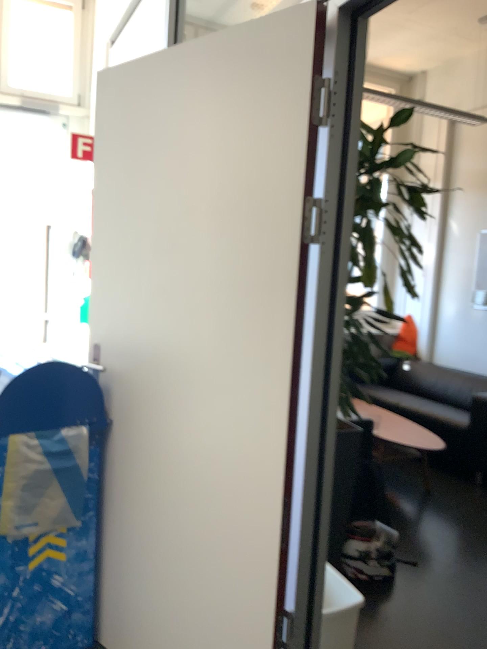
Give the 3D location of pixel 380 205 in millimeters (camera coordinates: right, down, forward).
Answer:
(553, -477, 2232)

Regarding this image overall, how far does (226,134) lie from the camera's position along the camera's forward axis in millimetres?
1562

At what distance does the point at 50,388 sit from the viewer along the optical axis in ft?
5.89

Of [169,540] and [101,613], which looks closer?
[169,540]

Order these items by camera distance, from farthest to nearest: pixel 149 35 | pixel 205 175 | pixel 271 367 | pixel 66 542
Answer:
pixel 149 35 > pixel 66 542 > pixel 205 175 > pixel 271 367

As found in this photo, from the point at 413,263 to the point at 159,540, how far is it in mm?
1533

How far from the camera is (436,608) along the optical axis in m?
2.41

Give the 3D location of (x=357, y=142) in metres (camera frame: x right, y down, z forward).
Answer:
(0.43, -0.69, 2.11)

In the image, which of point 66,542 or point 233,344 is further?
point 66,542

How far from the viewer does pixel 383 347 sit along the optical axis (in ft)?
7.70

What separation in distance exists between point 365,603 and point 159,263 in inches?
68.4

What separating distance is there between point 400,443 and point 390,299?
1.60m

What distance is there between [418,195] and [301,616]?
1.73 meters

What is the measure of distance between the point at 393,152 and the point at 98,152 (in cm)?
122

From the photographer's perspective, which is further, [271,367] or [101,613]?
[101,613]

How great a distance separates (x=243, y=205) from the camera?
5.01 ft

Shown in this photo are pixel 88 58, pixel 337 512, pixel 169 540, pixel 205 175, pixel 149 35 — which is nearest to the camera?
pixel 205 175

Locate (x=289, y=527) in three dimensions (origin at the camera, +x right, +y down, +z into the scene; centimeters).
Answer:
(12, 57, 152)

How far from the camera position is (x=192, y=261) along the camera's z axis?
5.45 ft

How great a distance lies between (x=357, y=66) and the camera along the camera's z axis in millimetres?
1438

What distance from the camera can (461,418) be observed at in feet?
12.7

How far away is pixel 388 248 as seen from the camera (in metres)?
2.32

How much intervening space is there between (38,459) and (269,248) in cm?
103
